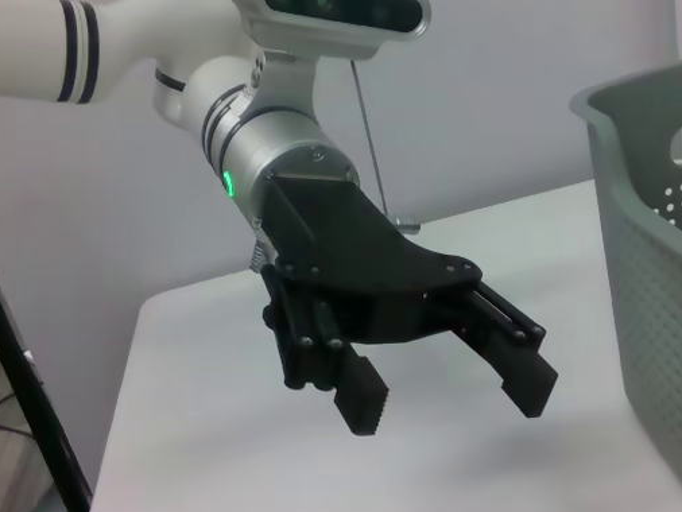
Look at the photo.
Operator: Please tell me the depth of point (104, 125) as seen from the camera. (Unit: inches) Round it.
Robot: 31
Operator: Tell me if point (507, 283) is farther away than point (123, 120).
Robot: No.
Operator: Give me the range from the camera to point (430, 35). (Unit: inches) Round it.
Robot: 32
